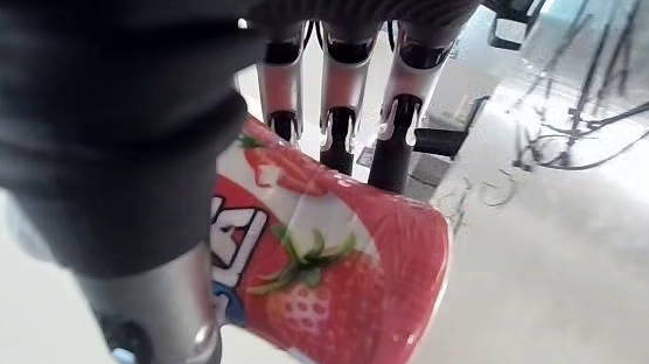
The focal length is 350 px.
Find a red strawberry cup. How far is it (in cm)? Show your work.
Location: (329, 263)
Endpoints: (273, 342), (353, 180)
Apparent size = sqrt((353 - 273)^2 + (342 - 180)^2) = 181 px
True size ≈ 5.0 cm
Distance = focal length * true size / apparent size = 350 * 5.0 / 181 = 9.7 cm
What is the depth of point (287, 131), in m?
0.162
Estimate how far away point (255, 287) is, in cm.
9.3
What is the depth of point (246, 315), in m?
0.094
